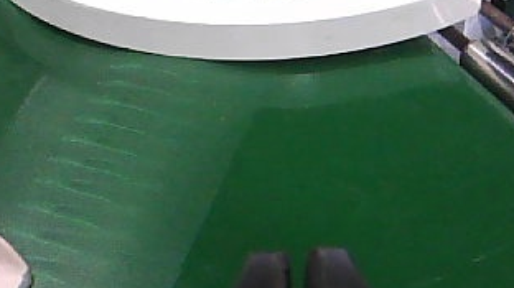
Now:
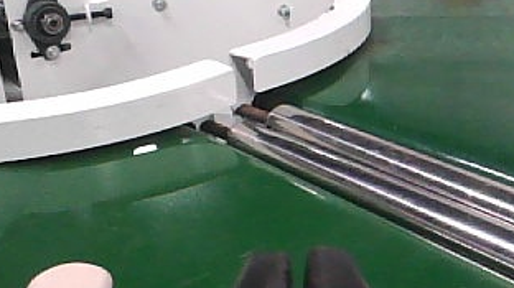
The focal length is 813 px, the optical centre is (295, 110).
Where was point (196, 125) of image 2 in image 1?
[431, 35]
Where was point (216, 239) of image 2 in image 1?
[450, 226]
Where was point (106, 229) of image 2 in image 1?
[333, 183]
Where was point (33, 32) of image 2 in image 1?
out of view
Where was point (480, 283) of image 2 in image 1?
out of view
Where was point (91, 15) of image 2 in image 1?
out of view
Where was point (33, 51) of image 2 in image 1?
out of view
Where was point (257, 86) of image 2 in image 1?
out of view
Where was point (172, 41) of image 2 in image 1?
out of view
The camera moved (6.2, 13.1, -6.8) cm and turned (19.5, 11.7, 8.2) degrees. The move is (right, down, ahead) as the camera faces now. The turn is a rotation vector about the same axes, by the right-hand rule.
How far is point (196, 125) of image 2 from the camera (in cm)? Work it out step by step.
In image 1: (431, 35)
Lens distortion: small
Without the rotation = (431, 35) rotated by (-19.5, -11.7, -8.2) degrees = (272, 308)
Disparity in y = 308 - 125 = 183 px
Pixels from centre = 308 - 110 = 198 px
Depth = (focal length · move down - pixels from centre · move ahead) / disparity = (813 · 13.1 - 198 · (-6.8)) / 183 = (10650.3 - (-1346.4)) / 183 = 11996.7 / 183 = 65.6 cm
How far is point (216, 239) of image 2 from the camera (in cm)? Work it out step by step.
In image 1: (450, 226)
Lens distortion: small
Without the rotation = (450, 226) rotated by (-19.5, -11.7, -8.2) degrees = (326, 515)
Disparity in y = 515 - 239 = 276 px
Pixels from centre = 515 - 110 = 405 px
Depth = (focal length · move down - pixels from centre · move ahead) / disparity = (813 · 13.1 - 405 · (-6.8)) / 276 = (10650.3 - (-2754)) / 276 = 13404.3 / 276 = 48.6 cm
